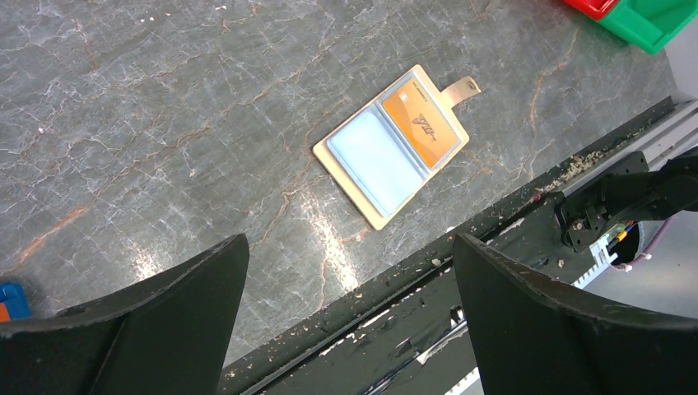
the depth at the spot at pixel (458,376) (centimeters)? 38.0
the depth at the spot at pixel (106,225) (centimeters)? 27.2
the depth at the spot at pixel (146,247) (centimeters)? 28.2
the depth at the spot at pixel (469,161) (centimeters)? 40.8
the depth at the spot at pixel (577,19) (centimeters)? 49.7
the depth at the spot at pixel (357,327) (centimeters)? 34.5
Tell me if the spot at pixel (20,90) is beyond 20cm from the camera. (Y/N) Y
